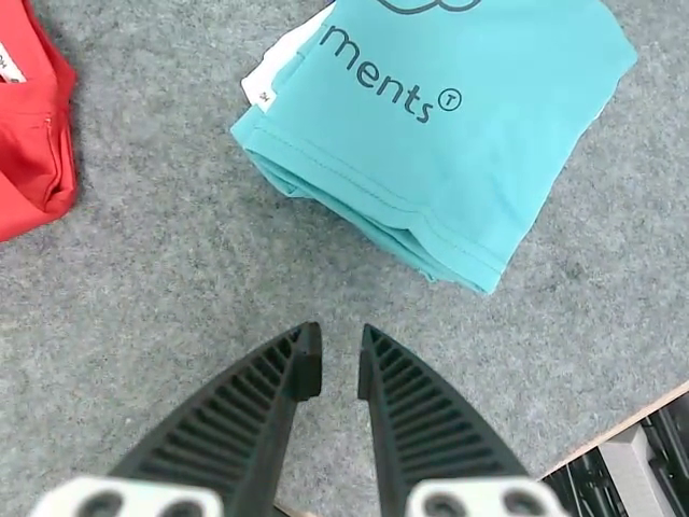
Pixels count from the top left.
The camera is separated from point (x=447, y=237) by 22 centimeters.
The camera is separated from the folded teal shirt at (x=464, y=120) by 24 centimeters.
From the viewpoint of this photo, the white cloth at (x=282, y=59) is 24 centimeters away.
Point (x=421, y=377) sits 11 centimeters from the camera.
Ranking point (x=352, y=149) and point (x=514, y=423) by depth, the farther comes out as point (x=514, y=423).
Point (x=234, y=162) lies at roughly 28 centimeters from the camera.
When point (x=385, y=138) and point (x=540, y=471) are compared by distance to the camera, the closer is point (x=385, y=138).
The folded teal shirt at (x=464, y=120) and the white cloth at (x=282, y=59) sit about 10 centimeters from each other.
